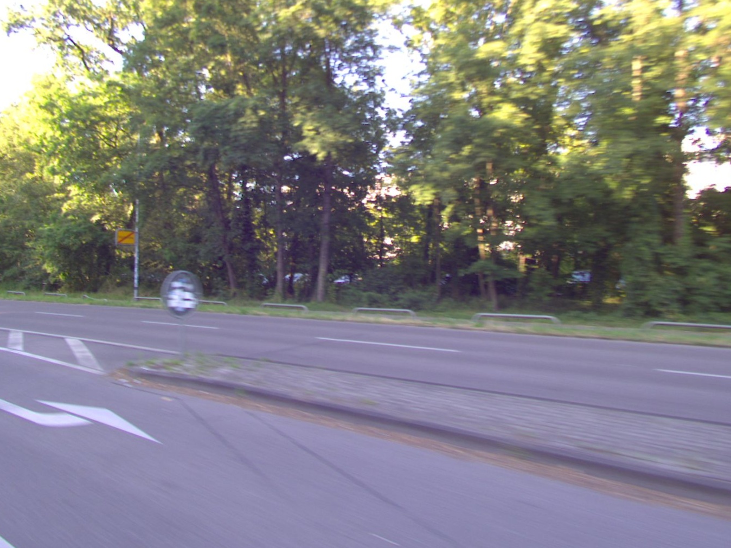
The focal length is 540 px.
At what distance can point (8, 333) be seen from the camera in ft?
39.9

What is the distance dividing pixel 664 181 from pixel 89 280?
32296mm

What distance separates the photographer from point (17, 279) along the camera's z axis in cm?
3458

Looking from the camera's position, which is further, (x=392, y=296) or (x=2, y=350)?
(x=392, y=296)

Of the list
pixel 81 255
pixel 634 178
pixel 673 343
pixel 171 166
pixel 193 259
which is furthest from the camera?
pixel 81 255

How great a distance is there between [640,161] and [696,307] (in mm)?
3912

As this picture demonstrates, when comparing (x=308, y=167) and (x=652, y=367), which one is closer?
(x=652, y=367)

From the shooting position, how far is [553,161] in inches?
661

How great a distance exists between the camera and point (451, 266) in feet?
101

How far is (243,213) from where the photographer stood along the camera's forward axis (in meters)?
24.7

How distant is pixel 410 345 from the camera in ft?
34.1

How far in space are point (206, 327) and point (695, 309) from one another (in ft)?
41.3

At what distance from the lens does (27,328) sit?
13.5m

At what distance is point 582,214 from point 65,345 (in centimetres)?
1522

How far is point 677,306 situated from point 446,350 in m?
8.73

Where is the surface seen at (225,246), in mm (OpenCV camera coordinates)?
(-6188, -1192, 23363)

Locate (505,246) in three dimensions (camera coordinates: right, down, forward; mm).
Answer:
(4218, -815, 17069)

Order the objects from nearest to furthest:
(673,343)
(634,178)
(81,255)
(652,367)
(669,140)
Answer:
(652,367) → (673,343) → (669,140) → (634,178) → (81,255)

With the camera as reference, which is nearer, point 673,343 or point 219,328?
point 673,343

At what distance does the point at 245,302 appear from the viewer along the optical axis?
24.0m

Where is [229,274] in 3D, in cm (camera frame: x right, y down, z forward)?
(-737, 5, 2867)

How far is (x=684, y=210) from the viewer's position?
55.2ft

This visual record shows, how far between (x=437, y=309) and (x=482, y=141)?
5973mm
